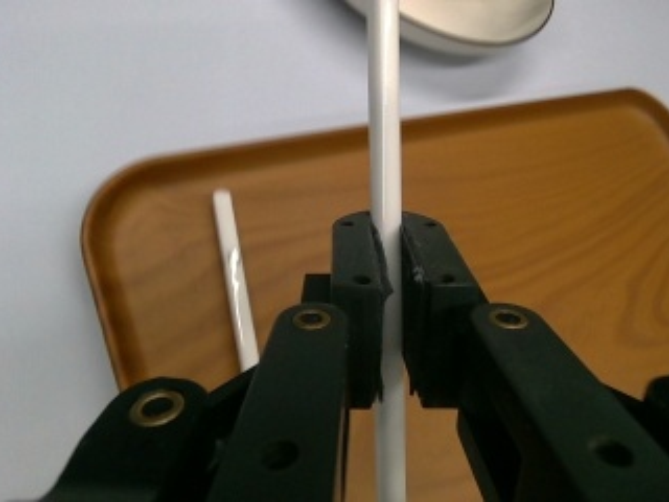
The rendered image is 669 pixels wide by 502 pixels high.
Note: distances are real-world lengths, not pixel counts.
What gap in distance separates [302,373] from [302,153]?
148 millimetres

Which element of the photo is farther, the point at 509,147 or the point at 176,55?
the point at 509,147

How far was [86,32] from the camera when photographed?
193 mm

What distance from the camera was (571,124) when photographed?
282mm

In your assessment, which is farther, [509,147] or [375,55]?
[509,147]

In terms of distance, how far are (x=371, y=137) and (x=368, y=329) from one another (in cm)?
4.5

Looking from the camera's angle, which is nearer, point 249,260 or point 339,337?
point 339,337

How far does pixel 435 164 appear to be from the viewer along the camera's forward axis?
0.226 meters

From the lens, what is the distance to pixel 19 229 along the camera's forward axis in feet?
0.515

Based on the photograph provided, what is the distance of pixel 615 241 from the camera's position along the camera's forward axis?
0.824 feet

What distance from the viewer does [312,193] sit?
194mm

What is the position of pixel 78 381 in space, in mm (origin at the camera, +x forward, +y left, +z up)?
(149, 83, -42)

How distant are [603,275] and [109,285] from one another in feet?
0.770

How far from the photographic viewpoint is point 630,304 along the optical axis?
235 mm

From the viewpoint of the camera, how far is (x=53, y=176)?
0.166 meters

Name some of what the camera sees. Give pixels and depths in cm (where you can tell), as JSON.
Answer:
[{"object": "saucer", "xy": [454, 24]}, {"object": "white chopstick", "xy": [385, 157], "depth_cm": 10.0}]

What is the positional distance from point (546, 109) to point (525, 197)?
69 millimetres

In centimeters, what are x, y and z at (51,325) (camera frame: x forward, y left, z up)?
(15.1, 9.3, -2.4)
